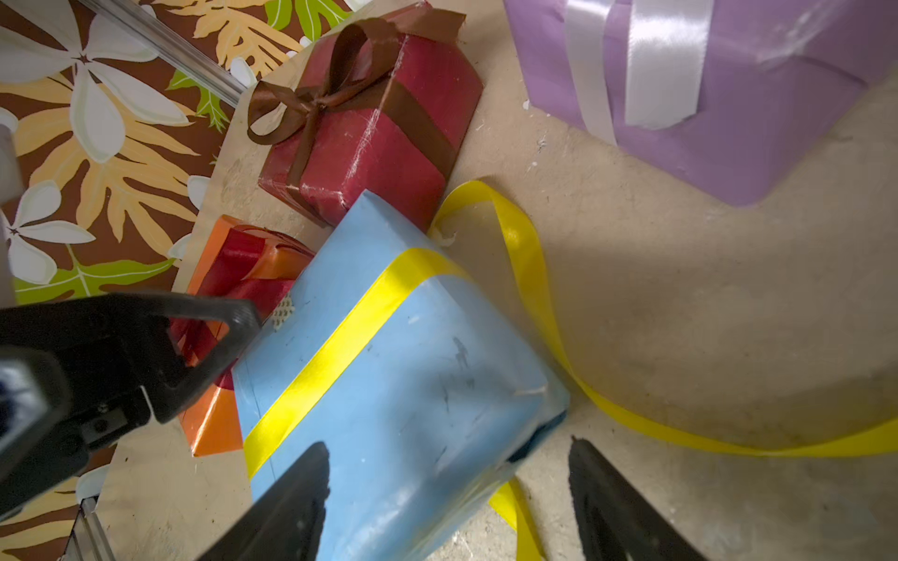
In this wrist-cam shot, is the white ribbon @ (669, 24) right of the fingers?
Yep
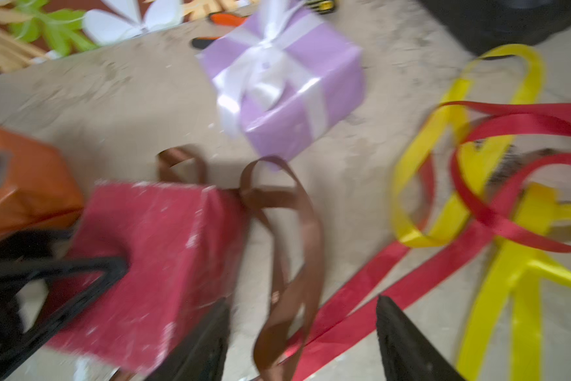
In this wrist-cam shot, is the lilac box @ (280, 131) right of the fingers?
Nope
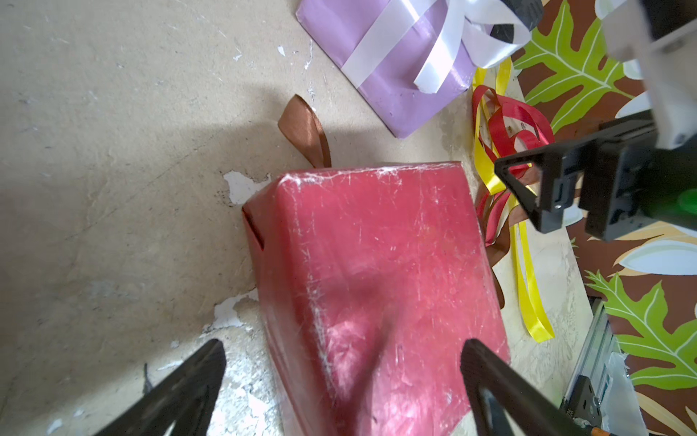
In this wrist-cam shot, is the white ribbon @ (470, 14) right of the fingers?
Yep
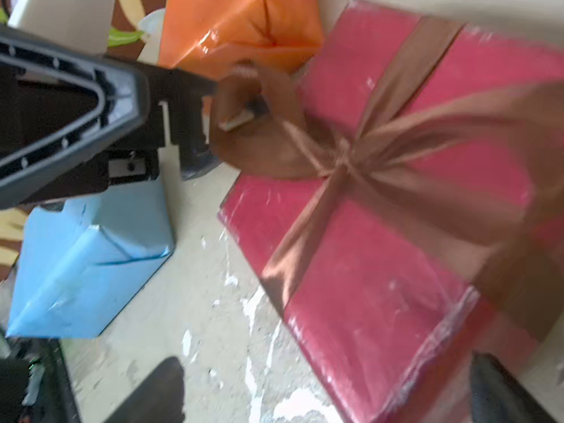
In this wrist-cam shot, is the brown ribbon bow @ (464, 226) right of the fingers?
Yep
